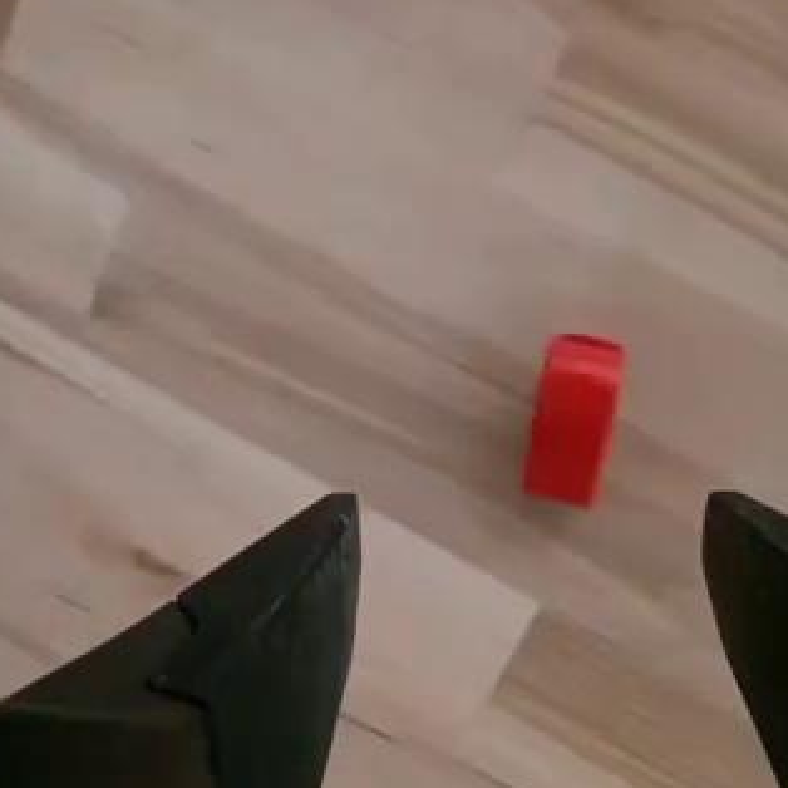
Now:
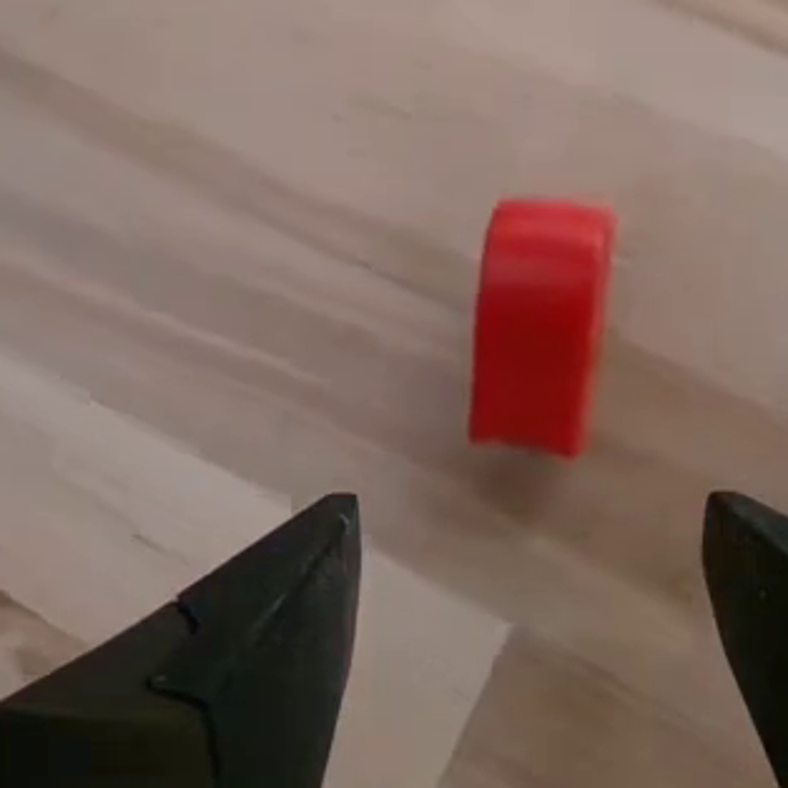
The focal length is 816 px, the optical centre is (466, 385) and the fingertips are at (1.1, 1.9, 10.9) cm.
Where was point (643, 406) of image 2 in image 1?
[645, 467]
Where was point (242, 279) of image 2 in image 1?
[349, 358]
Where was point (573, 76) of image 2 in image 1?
[602, 238]
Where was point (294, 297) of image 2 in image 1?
[388, 373]
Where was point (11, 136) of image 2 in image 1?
[169, 235]
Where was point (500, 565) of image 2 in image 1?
[532, 563]
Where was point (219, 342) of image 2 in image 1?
[330, 400]
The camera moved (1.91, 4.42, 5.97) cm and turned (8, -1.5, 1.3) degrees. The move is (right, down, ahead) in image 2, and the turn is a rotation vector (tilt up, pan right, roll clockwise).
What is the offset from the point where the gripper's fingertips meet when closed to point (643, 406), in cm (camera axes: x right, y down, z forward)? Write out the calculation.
Match in image 1: (645, 467)
Lens distortion: small
Corrected for the turn = (645, 467) rotated by (-8, 1.5, -1.3) degrees = (675, 581)
Parallax in y = 581 - 406 = 175 px
Pixels from centre = 581 - 385 = 196 px
Depth = (focal length × move down - pixels from centre × move ahead) / parallax = (816 × 4.42 - 196 × 5.97) / 175 = (3606.72 - 1170.12) / 175 = 2436.6 / 175 = 13.9 cm
Right of the camera = (x - centre x) × depth / focal length = (643 - 466) × 13.9 / 816 = 3.0 cm
Down from the camera = (y - centre y) × depth / focal length = (406 - 385) × 13.9 / 816 = 0.4 cm
From the fingertips = (right, down, depth) - fingertips = (3.0, 0.4, 13.9) - (1.1, 1.9, 10.9) = (1.9, -1.5, 3.0) cm
Would the fingertips close on that exact spot? no
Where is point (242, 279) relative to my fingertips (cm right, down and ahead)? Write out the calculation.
Match in image 1: (349, 358)
Lens distortion: small
Corrected for the turn = (349, 358) rotated by (-8, 1.5, -1.3) degrees = (371, 475)
Parallax in y = 475 - 279 = 196 px
Pixels from centre = 475 - 385 = 90 px
Depth = (focal length × move down - pixels from centre × move ahead) / parallax = (816 × 4.42 - 90 × 5.97) / 196 = (3606.72 - 537.3) / 196 = 3069.42 / 196 = 15.7 cm
Right of the camera = (x - centre x) × depth / focal length = (242 - 466) × 15.7 / 816 = -4.3 cm
Down from the camera = (y - centre y) × depth / focal length = (279 - 385) × 15.7 / 816 = -2.0 cm
From the fingertips = (right, down, depth) - fingertips = (-4.3, -2.0, 15.7) - (1.1, 1.9, 10.9) = (-5.4, -3.9, 4.8) cm
Would the fingertips close on that exact spot? no
